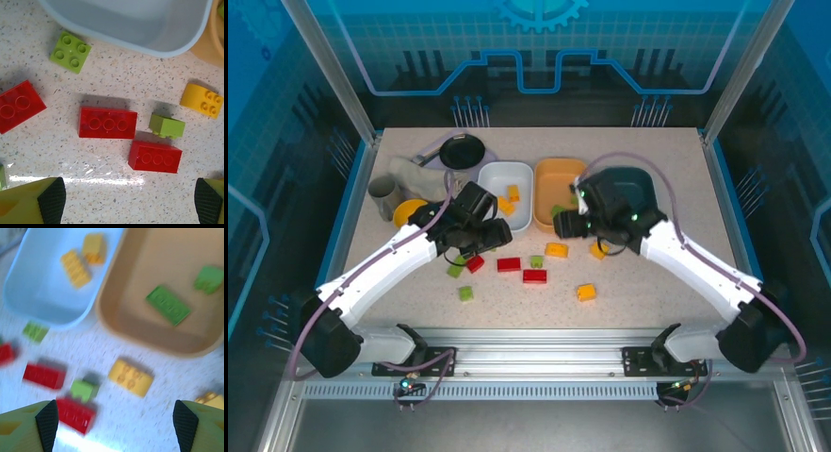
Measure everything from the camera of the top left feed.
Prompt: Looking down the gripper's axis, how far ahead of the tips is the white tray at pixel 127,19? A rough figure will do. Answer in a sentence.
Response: The axial distance from the jaws to the white tray at pixel 127,19 is 19cm.

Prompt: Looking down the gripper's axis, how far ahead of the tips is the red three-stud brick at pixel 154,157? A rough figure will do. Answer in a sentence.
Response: The axial distance from the jaws to the red three-stud brick at pixel 154,157 is 13cm.

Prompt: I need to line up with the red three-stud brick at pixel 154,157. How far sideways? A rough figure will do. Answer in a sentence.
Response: The TCP must translate sideways to align with the red three-stud brick at pixel 154,157, by 3cm to the right.

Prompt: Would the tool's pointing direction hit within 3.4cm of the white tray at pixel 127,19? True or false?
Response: False

